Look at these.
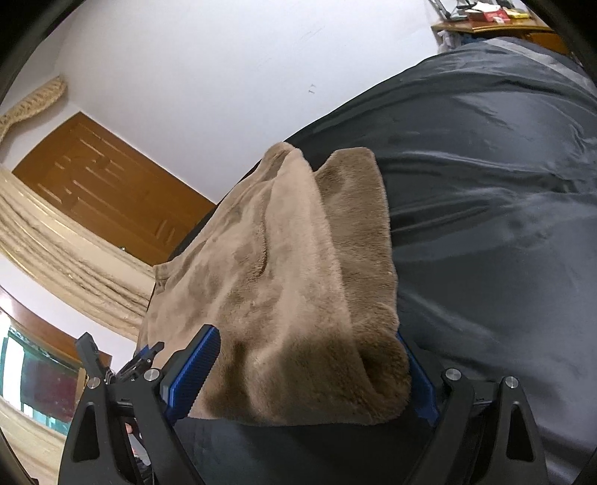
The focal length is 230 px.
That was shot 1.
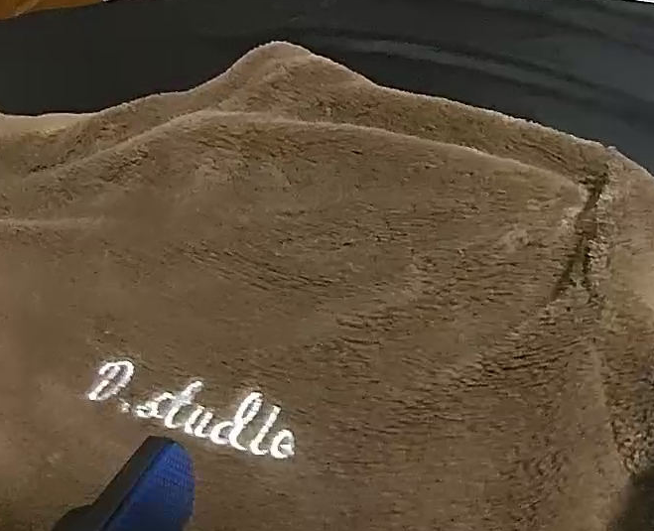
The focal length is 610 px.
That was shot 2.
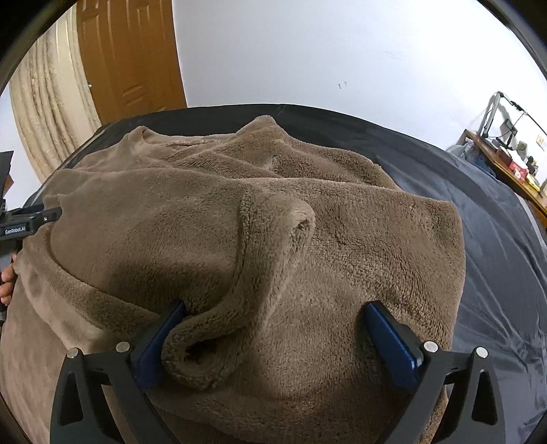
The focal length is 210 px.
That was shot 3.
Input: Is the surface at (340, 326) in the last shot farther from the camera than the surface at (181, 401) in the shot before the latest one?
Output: no
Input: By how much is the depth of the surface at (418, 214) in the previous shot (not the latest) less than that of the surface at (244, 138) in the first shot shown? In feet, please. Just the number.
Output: 4.3
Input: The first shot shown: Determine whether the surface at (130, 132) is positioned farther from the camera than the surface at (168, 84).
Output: yes
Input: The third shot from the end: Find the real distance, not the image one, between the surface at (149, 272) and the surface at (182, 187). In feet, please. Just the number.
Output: 3.1
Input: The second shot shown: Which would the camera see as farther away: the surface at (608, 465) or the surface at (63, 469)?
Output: surface at (63, 469)
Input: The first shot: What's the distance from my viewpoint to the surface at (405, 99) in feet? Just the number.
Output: 0.6
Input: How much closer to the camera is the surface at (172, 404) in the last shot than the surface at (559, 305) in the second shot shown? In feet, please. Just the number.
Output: 0.3
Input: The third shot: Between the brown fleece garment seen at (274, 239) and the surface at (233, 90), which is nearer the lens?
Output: brown fleece garment seen at (274, 239)
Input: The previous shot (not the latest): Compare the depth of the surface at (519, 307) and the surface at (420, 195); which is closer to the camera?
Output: surface at (519, 307)
